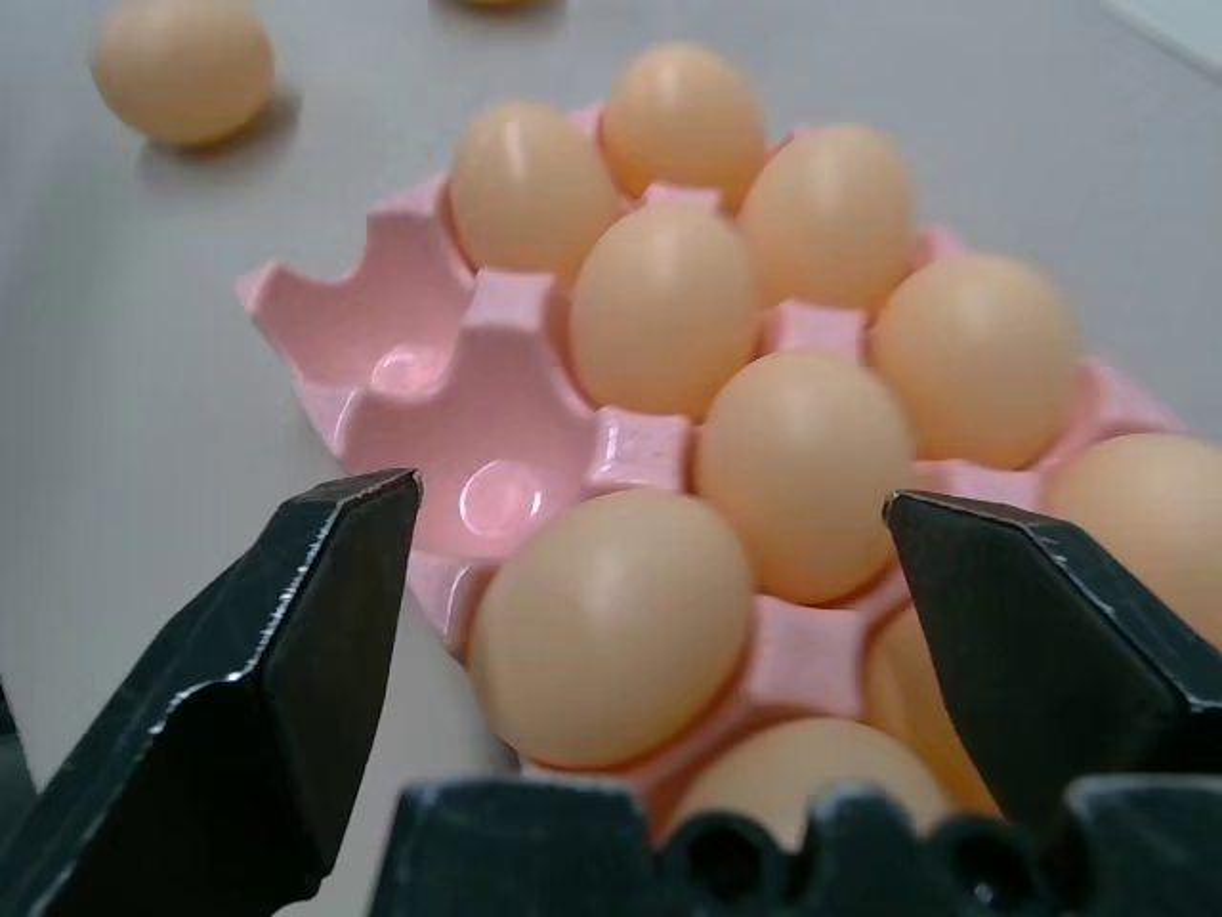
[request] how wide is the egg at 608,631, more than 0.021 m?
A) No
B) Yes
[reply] B
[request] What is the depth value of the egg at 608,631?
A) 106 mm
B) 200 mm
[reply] A
